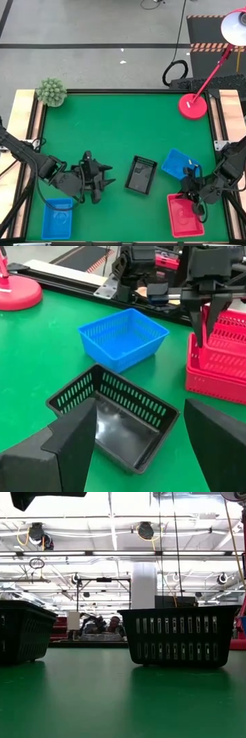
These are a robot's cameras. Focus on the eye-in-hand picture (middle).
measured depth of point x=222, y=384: 14.7 inches.
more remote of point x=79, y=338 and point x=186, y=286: Point x=79, y=338.
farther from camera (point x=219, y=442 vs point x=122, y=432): Point x=122, y=432.
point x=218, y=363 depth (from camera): 13.7 inches.
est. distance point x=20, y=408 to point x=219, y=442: 13.1 inches.
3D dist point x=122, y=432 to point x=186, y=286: 9.7 inches.
